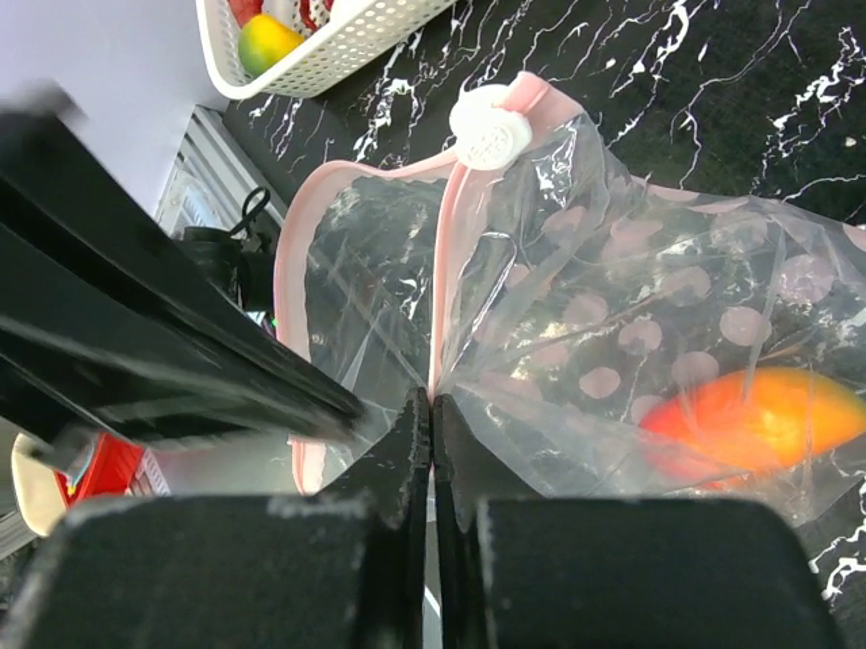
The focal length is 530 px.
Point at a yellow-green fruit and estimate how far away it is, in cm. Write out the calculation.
Position in the image: (265, 41)
Endpoints: (239, 60), (283, 25)
Span in the image = sqrt((283 - 239)**2 + (60 - 25)**2) = 56 px
True span ~ 5.4 cm
Depth = focal length * true span / span in the image = 530 * 5.4 / 56 = 51.1 cm
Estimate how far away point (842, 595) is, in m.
0.296
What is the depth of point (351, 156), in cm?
52.6
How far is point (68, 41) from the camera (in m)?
0.566
